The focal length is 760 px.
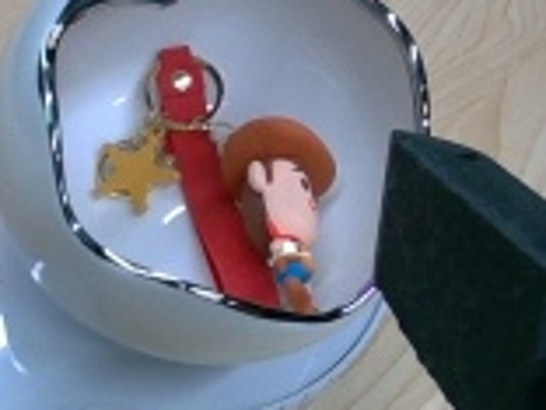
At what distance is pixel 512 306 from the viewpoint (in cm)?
8.1

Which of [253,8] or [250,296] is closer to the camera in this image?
[250,296]

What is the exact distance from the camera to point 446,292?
9.2 cm

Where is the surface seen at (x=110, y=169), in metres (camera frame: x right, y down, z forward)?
(-0.058, -0.012, 0.266)

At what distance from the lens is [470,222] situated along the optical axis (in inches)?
3.43

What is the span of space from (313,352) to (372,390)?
0.094 ft

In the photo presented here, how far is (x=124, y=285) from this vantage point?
7.17 inches

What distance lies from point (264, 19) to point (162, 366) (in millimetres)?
123

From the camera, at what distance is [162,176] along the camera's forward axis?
268 mm

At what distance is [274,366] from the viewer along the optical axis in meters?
0.258

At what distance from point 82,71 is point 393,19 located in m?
0.107

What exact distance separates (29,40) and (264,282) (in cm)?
10.6

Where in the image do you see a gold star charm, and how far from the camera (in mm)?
(134, 173), 267 mm

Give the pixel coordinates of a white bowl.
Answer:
[110, 250]

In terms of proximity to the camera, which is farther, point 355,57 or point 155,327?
point 355,57

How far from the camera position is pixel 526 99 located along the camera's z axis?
37.4 centimetres

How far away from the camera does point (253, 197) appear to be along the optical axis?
24.3cm

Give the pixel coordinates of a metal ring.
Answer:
[218,92]

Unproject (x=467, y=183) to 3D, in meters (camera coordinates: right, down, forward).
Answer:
(0.021, -0.003, 0.092)
